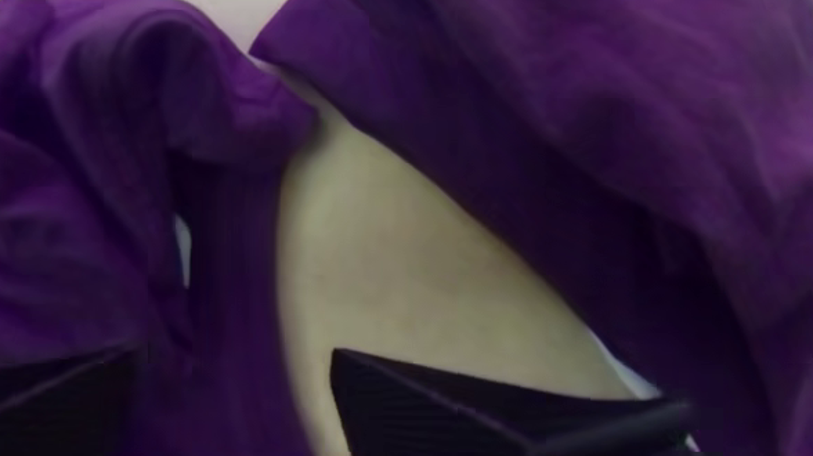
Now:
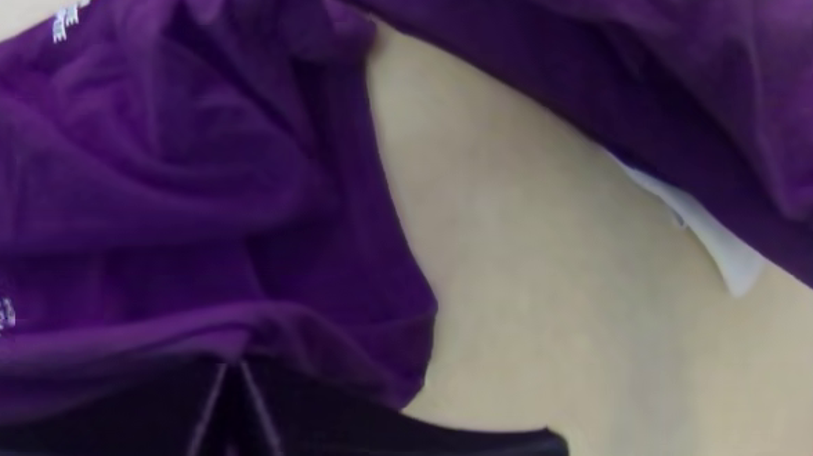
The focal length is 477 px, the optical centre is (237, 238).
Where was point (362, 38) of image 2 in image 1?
[288, 133]
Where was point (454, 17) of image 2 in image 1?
[431, 129]
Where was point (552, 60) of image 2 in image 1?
[558, 218]
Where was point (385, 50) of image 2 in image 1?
[327, 148]
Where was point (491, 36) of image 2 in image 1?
[479, 167]
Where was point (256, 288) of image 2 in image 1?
hidden
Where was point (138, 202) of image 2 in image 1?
out of view
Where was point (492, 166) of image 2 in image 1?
[435, 341]
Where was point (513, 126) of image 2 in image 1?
[480, 289]
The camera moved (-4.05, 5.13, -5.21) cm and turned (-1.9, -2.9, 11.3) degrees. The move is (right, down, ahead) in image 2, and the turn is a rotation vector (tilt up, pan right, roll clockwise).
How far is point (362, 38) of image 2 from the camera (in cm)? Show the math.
Same point in image 1: (288, 133)
Lens distortion: too large to triangulate
Estimated depth ≈ 21.3 cm
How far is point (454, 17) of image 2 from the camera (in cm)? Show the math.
Same point in image 1: (431, 129)
Lens distortion: too large to triangulate
Estimated depth ≈ 18.6 cm
